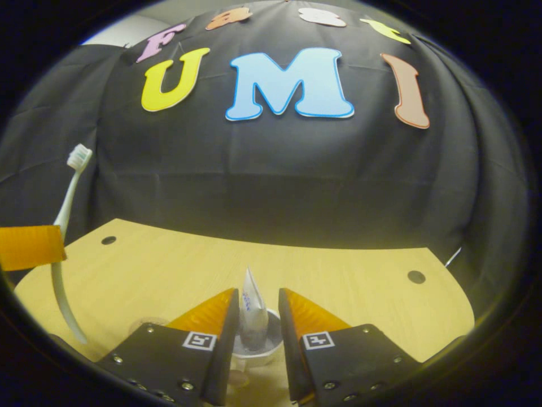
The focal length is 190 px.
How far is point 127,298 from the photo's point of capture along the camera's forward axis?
0.681 ft

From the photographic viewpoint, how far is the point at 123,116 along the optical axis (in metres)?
0.494

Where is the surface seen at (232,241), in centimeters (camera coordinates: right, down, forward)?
(-10.1, 11.3, 46.1)

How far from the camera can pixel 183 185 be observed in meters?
0.531

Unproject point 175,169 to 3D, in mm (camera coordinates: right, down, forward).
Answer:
(-304, -126, 521)

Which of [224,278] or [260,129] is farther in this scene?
[260,129]

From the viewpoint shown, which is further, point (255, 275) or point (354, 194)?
point (354, 194)

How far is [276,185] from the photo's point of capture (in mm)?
485

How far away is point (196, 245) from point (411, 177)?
0.624m

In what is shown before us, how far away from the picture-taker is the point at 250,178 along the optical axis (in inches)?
19.43

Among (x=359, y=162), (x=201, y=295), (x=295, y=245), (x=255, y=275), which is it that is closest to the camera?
(x=201, y=295)

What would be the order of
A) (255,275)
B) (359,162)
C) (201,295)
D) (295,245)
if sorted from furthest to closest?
(295,245)
(359,162)
(255,275)
(201,295)

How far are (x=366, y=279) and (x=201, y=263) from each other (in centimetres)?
35.7

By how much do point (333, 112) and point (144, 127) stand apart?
63.2cm

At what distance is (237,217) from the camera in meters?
0.533

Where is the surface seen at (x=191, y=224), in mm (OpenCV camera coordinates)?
(-265, 79, 562)

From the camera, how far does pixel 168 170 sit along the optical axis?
525mm

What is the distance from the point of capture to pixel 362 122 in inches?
15.25

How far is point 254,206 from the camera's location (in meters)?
0.513

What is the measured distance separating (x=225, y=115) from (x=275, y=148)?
18.8 cm

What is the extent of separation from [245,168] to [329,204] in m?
0.254

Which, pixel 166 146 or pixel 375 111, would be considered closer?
pixel 375 111

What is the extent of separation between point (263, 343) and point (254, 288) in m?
0.066
